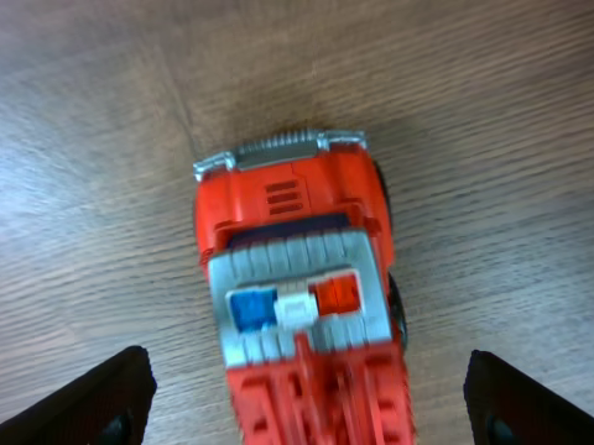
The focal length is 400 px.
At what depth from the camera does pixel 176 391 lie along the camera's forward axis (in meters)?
0.180

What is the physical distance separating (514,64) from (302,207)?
107 mm

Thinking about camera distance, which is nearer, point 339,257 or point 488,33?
point 339,257

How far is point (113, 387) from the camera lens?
7.9 cm

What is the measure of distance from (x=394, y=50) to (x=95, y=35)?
10.6cm

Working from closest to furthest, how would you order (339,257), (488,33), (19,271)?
(339,257) < (488,33) < (19,271)

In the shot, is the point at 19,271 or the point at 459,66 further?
the point at 19,271

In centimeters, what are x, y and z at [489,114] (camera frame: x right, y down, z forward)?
(7.3, -4.1, 14.9)

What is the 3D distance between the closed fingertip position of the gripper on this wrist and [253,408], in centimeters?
1.6

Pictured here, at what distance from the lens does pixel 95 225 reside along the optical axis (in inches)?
6.29

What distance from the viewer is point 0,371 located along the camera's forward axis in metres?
0.177

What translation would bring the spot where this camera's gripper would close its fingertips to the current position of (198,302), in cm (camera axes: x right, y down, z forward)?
(-4.3, -0.1, 7.4)

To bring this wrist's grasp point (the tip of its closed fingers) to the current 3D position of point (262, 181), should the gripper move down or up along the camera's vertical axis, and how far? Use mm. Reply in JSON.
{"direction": "up", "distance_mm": 45}

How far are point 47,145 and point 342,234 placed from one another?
12.5 cm

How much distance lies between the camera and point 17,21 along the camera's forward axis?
0.460ft

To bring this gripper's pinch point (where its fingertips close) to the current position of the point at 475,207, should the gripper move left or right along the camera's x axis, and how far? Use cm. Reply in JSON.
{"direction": "right", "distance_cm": 6.9}

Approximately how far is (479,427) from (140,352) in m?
0.076

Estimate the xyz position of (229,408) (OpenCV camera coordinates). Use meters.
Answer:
(-0.031, 0.085, 0.183)

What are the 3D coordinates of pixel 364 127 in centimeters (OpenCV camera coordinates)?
(2.5, -3.6, 15.0)

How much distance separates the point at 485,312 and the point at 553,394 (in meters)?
0.109

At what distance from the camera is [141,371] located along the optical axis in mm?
91

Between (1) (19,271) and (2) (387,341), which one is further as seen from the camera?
(1) (19,271)

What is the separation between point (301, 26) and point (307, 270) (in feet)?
0.313

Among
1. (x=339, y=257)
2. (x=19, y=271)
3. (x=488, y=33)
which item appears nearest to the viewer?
(x=339, y=257)

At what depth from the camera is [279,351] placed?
0.300 ft

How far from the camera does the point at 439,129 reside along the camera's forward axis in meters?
0.150

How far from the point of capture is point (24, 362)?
176 mm
